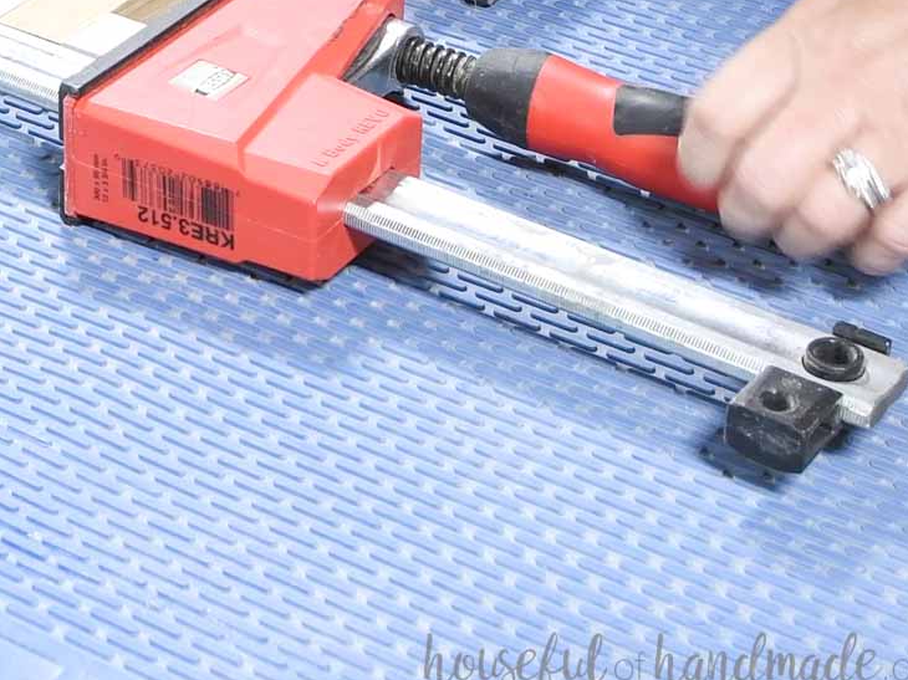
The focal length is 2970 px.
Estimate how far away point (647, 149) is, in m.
0.91
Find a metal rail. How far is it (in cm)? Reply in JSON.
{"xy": [373, 210], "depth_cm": 88.4}
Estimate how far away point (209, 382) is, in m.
0.85
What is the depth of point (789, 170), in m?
0.87
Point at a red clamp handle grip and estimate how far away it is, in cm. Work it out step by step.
Pixel: (583, 118)
Opposite edges: (470, 70), (715, 193)
Size in the image = sqrt((715 - 470)**2 + (193 - 70)**2) = 274 px
Real size ~ 8.4 cm
Depth = focal length * real size / size in the image = 2970 * 8.4 / 274 = 91.1 cm
